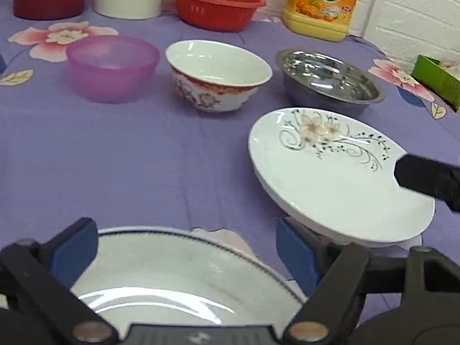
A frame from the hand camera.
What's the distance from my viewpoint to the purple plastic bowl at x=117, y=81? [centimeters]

Around 35.1 centimeters.

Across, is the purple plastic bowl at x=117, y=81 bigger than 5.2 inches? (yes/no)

no

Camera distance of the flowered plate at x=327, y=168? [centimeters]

33.7 centimeters.

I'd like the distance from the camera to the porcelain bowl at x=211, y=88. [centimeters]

Its depth is about 34.6 centimeters.

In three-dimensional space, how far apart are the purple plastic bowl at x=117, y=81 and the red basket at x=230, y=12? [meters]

Roughly 0.329 meters.

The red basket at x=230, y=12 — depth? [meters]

That's 0.608 meters.

